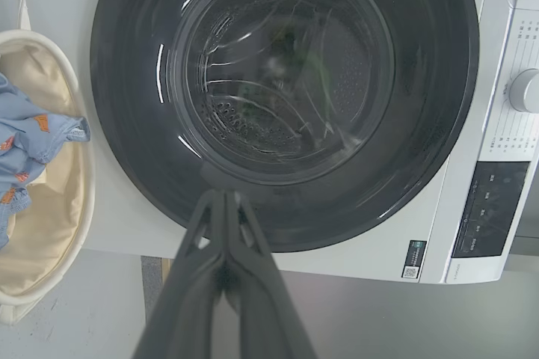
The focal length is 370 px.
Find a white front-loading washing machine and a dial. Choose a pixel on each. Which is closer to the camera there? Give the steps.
White front-loading washing machine: at (314, 43), depth ≈ 49.7 cm
Dial: at (533, 87), depth ≈ 40.0 cm
Depths: 40.0 < 49.7
Closer: dial
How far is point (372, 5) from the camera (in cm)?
45.6
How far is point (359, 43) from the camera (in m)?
0.480
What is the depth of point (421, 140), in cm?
46.6
